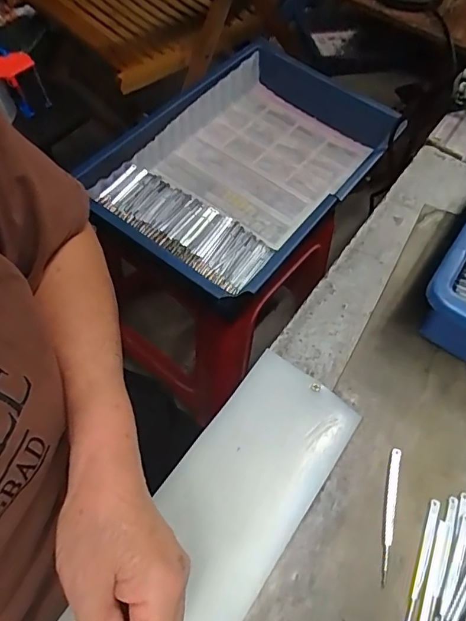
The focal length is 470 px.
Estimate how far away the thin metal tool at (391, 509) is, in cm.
33.8
